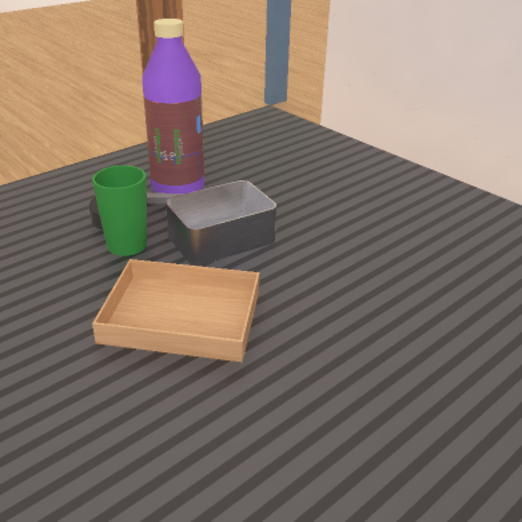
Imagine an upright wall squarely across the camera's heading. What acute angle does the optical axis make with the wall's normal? Roughly 35°
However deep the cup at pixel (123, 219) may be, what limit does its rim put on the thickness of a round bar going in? Roughly 4.6 cm
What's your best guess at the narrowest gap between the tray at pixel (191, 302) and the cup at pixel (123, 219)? Roughly 3.7 cm
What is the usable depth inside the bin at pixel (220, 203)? Roughly 4.0 cm
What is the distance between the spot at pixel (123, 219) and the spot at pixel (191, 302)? Roughly 10.9 cm
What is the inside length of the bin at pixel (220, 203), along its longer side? Roughly 9.4 cm
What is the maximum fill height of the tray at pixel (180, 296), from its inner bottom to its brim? Roughly 1.9 cm
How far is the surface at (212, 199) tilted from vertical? Roughly 0°
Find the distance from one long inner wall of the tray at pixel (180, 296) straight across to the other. Roughly 8.8 cm
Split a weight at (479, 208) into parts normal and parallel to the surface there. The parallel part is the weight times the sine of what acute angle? Roughly 0°
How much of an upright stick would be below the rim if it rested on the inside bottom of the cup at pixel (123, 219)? Roughly 7.3 cm
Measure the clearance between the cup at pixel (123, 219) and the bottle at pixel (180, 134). Roughly 8.3 cm
